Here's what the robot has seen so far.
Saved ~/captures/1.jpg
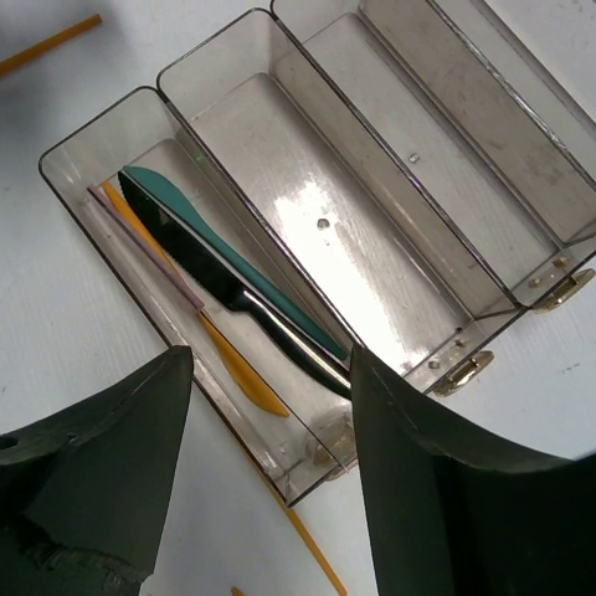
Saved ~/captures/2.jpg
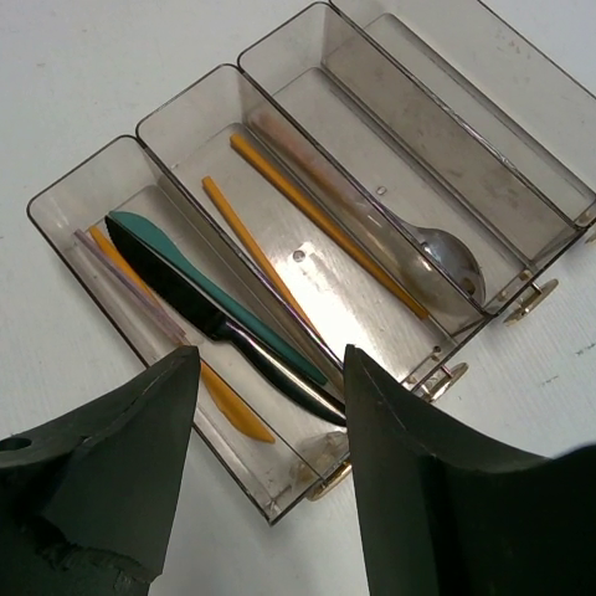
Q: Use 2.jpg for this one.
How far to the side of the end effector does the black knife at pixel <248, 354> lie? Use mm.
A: Estimate: 22 mm to the left.
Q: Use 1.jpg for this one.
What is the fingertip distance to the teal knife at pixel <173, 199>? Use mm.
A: Roughly 199 mm.
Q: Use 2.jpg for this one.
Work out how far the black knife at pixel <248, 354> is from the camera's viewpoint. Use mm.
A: About 315 mm.
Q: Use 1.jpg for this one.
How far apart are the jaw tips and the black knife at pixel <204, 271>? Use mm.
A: About 170 mm from the black knife at pixel <204, 271>.
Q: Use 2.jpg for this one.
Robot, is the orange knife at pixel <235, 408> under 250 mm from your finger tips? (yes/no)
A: Yes
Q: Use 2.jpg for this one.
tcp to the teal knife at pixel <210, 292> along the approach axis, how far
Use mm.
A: The teal knife at pixel <210, 292> is 129 mm ahead.
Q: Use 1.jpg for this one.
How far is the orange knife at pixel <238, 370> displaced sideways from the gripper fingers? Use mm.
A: Best guess: 27 mm to the left.
